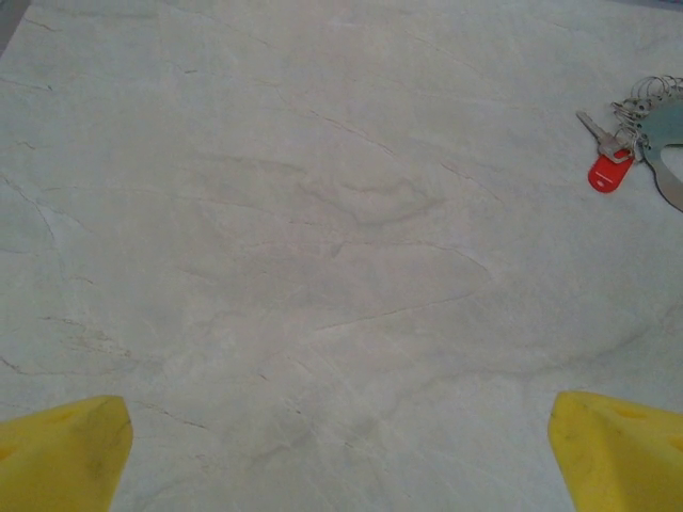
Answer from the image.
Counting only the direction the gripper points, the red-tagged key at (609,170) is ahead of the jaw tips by twenty-four centimetres.
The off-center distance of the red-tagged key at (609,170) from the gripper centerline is twenty centimetres to the right.
